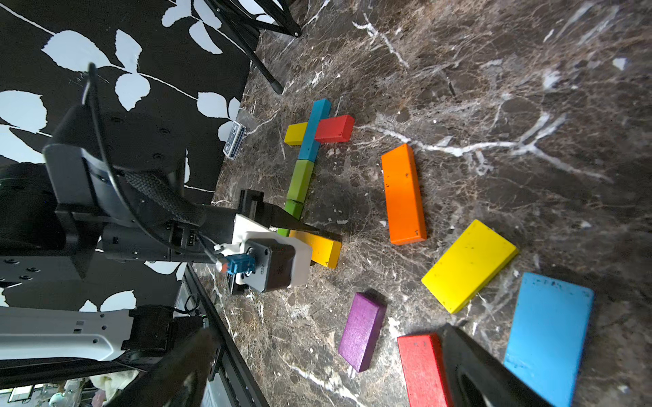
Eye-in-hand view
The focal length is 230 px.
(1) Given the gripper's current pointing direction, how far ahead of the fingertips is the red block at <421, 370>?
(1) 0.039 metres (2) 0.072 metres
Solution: (1) 0.039 metres
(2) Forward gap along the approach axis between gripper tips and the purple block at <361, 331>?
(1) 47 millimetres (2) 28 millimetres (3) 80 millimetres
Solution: (3) 80 millimetres
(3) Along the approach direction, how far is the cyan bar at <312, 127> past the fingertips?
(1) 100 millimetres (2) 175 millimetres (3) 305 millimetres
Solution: (3) 305 millimetres
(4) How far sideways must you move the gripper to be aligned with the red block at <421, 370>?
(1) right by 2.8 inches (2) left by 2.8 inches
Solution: (1) right by 2.8 inches
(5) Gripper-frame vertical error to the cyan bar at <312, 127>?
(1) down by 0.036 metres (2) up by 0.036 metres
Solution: (2) up by 0.036 metres
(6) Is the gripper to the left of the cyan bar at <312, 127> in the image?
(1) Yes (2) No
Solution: (2) No
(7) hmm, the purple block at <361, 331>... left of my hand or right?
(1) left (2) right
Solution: (2) right
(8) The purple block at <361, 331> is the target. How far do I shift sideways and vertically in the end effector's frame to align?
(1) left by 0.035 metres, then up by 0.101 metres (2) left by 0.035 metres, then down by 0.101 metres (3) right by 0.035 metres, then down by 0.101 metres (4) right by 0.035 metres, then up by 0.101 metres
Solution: (3) right by 0.035 metres, then down by 0.101 metres
